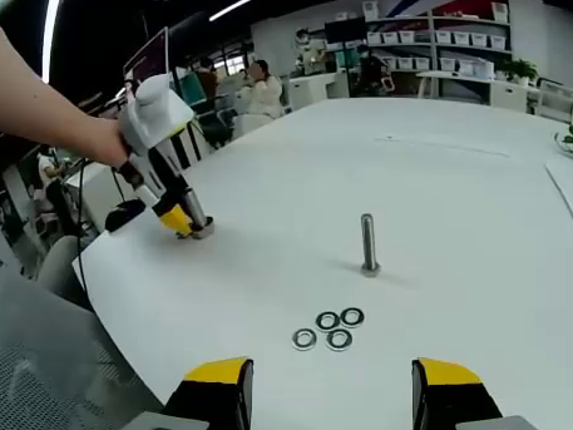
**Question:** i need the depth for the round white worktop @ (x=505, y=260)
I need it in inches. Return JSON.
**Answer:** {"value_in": 7.7}

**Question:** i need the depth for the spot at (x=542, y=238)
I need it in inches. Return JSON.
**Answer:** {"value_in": 7.8}

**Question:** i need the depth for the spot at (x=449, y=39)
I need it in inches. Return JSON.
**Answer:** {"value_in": 103.9}

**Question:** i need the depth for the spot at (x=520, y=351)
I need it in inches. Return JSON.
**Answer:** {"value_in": 4.7}

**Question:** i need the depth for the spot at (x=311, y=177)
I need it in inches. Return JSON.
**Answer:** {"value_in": 17.5}

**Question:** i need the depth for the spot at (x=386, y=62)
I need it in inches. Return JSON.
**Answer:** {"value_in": 132.3}

